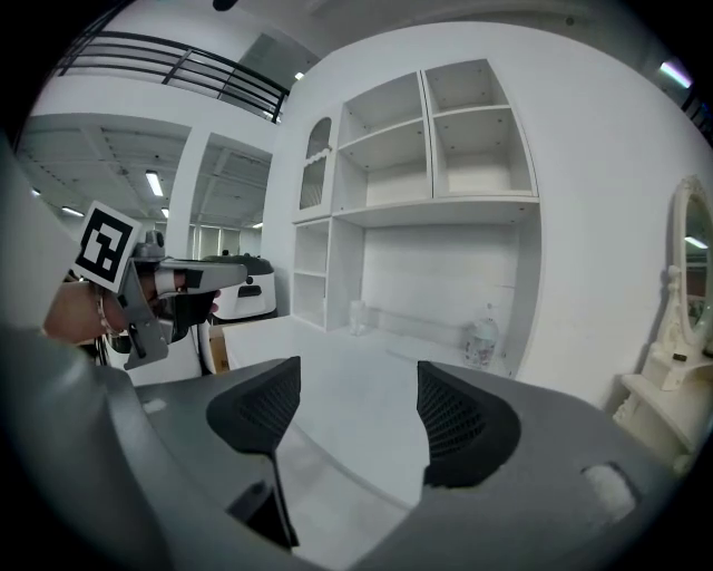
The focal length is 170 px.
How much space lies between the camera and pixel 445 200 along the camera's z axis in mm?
404

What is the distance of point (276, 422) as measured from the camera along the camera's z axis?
63 millimetres

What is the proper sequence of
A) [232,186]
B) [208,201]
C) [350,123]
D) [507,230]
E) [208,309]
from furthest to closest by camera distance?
[208,201] → [232,186] → [350,123] → [507,230] → [208,309]

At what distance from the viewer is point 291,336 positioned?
2.108 ft

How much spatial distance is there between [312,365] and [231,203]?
462.0 centimetres

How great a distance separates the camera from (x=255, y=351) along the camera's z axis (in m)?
0.49

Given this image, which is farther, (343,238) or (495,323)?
(343,238)

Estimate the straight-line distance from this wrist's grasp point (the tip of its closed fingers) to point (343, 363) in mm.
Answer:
438

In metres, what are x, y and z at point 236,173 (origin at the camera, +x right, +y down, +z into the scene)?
(-1.914, -1.687, 2.059)

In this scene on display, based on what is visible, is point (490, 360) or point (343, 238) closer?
point (490, 360)

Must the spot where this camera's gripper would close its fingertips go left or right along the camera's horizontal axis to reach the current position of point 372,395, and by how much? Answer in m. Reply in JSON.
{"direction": "right", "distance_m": 0.044}

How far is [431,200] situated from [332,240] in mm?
408

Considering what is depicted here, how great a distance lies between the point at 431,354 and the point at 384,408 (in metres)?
0.31

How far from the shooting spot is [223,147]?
4.192 ft

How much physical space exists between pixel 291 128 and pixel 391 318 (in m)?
2.02

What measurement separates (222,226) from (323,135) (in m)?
6.09

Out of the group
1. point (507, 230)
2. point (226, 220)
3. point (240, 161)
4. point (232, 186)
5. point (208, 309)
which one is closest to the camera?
point (208, 309)

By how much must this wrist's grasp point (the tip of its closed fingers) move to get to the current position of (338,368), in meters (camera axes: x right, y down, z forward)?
(-0.049, 0.209, 0.352)

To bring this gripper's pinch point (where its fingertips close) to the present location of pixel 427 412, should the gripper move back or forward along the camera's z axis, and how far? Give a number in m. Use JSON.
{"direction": "back", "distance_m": 0.036}

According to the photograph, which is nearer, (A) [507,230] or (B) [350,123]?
(A) [507,230]

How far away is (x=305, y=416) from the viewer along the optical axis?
0.28 metres

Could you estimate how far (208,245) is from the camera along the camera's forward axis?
4.65m

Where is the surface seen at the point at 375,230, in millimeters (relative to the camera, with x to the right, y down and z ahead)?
(94, -248, 820)

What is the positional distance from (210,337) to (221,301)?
0.992 feet

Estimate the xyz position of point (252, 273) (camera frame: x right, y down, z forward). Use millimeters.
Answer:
(-704, -39, 1019)

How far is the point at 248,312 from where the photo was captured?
1.01 metres

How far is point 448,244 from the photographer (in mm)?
620
